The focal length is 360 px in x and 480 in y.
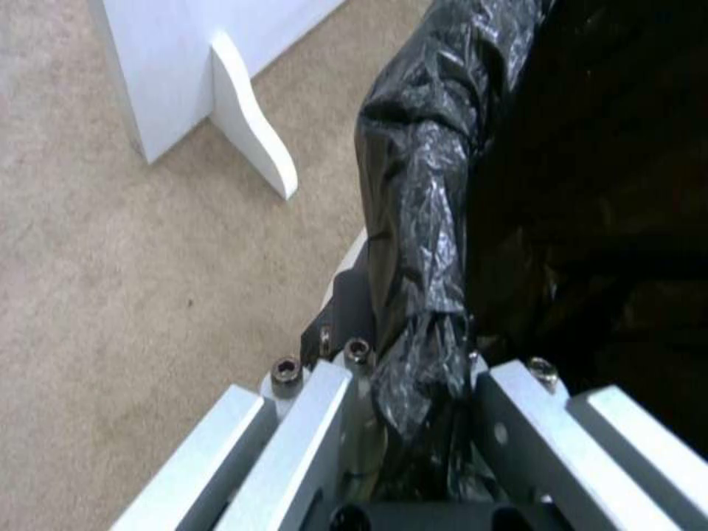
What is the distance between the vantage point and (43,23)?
47.7cm

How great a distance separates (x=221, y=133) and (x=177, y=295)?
0.603ft

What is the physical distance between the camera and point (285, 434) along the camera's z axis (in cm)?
7.3

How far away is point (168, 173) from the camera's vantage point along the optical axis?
0.458 m

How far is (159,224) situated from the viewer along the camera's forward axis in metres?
0.434

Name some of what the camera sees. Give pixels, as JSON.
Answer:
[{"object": "black bag", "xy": [420, 220]}]

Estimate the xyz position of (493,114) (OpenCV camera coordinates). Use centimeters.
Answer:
(4.5, -3.6, 11.4)

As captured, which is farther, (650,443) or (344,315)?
(344,315)

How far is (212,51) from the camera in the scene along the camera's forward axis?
1.361ft

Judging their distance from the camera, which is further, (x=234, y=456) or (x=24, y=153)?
(x=24, y=153)

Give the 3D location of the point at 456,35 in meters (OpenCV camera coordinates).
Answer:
(0.032, -0.053, 0.111)

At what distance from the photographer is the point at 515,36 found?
0.384ft

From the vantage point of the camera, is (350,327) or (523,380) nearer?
(523,380)

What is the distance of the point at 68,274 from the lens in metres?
0.388

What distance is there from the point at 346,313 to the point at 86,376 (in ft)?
1.221

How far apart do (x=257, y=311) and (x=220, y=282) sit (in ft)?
0.172

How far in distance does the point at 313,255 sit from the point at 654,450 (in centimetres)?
42.6

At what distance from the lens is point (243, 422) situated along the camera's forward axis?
0.249 feet
